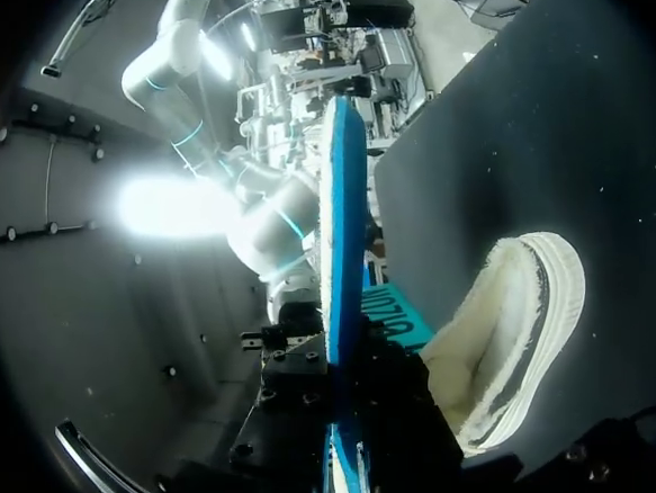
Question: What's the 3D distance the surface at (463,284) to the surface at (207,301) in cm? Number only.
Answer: 313.1

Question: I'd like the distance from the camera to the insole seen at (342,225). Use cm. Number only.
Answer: 6.9

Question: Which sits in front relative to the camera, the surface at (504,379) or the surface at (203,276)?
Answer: surface at (504,379)

